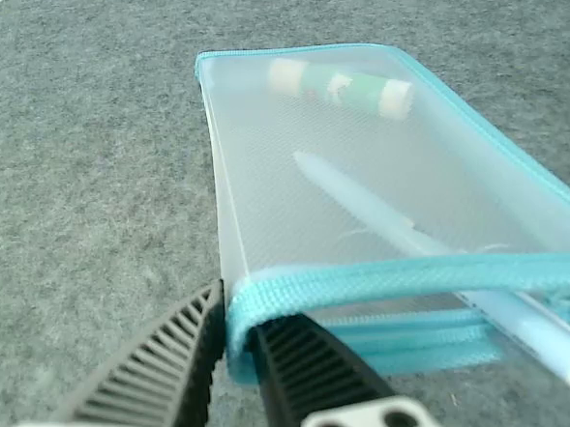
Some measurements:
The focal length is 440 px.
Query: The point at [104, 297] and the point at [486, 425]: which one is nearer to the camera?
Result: point at [486, 425]
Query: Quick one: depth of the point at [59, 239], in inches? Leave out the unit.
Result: 8.0
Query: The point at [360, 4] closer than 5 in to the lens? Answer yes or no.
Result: no
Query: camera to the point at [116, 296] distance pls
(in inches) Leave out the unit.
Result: 7.4
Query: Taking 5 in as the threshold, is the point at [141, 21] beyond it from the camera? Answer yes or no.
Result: yes
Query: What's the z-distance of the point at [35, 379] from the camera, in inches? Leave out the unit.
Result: 6.8
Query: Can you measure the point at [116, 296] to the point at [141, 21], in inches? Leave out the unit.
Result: 7.2
